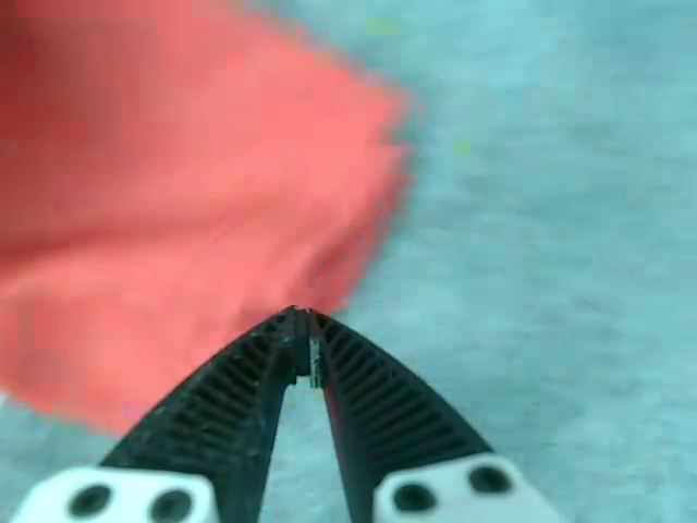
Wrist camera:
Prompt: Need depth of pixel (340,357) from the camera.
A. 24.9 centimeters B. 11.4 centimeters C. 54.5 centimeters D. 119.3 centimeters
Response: B.

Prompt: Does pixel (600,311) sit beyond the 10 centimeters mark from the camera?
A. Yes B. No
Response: A.

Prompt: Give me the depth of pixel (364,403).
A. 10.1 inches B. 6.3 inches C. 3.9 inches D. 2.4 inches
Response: C.

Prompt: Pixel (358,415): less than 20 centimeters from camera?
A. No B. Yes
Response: B.

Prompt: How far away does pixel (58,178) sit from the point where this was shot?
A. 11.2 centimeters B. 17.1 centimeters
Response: B.

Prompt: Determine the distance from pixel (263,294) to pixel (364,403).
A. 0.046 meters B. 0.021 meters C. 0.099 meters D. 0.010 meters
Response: C.

